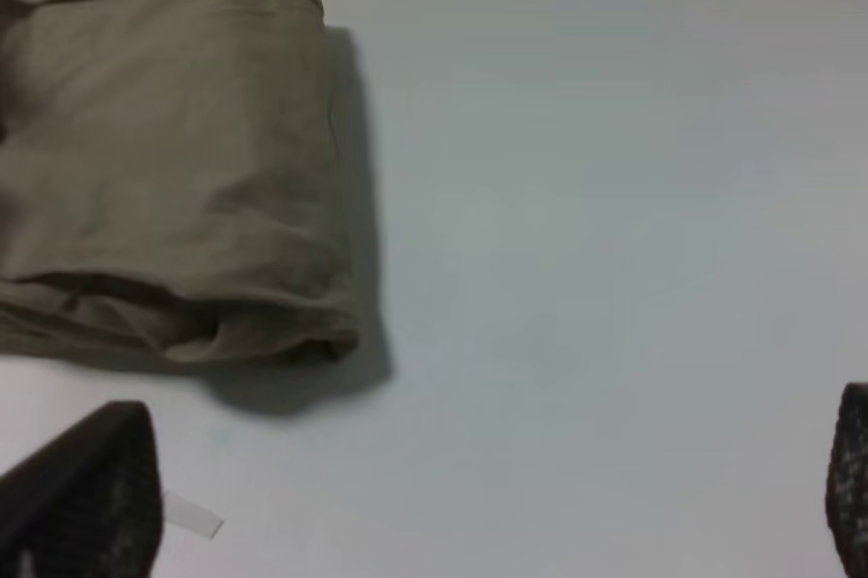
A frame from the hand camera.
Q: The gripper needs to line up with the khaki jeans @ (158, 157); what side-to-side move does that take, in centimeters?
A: Left: 13.6 centimeters.
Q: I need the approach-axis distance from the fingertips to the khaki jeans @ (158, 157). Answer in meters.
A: Approx. 0.270 meters.
